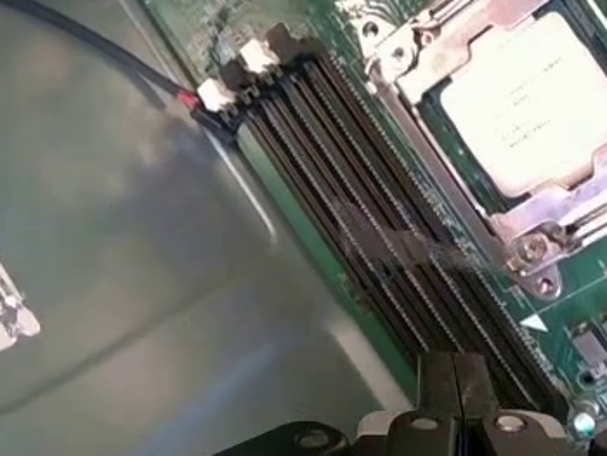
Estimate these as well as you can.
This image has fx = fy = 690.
Looking through the camera, the cpu @ x=547, y=103 is about 18 cm away.
Along the camera's viewing axis, the spot at pixel x=592, y=345 is 19 cm out.
Taking the spot at pixel x=509, y=432 as the reference, the spot at pixel x=306, y=148 is farther away by 12 cm.
Of the two, the spot at pixel x=306, y=174 and the spot at pixel x=21, y=257, the one nearest the camera is the spot at pixel x=21, y=257.
The z-distance from the camera to the spot at pixel x=597, y=248 is 19 cm.
distance from the cpu @ x=547, y=103 to the spot at pixel x=306, y=174 is roughly 8 cm
